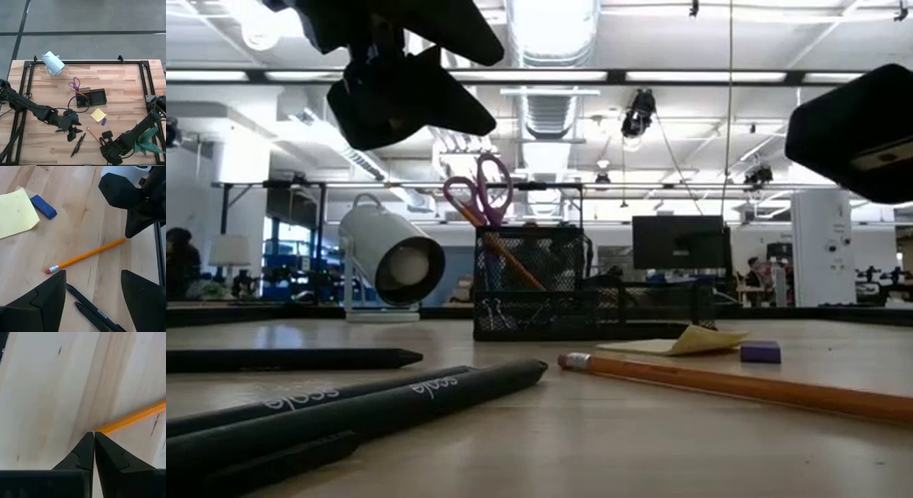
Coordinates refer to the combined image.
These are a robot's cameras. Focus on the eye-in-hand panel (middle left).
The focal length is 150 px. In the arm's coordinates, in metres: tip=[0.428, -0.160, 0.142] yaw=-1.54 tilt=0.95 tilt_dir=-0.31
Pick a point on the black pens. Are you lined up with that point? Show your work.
Black pens: at (90, 309)
Spot straight below the gripper: (50, 304)
Offset right in the image ≈ 0.059 m
Offset up in the image ≈ -0.003 m
Image right, in the arm's axes = (cos(yaw), sin(yaw)) = (cos(-1.54), sin(-1.54)) = (0.031, -1.000)
Image up, in the arm's axes = (-sin(yaw), cos(yaw)) = (1.000, 0.031)
Move = offset right × image right + offset up × image up = 0.059 × (0.031, -1.000) + (-0.003) × (1.000, 0.031) = (-0.001, -0.059) m
New position = tip + move = (0.428, -0.160) + (-0.001, -0.059) = (0.427, -0.219) m
Length of the move = √((-0.001)² + (-0.059)²) = 0.059 m
Lined up (within 0.02 m)? 0.059 ≥ 0.02, so no
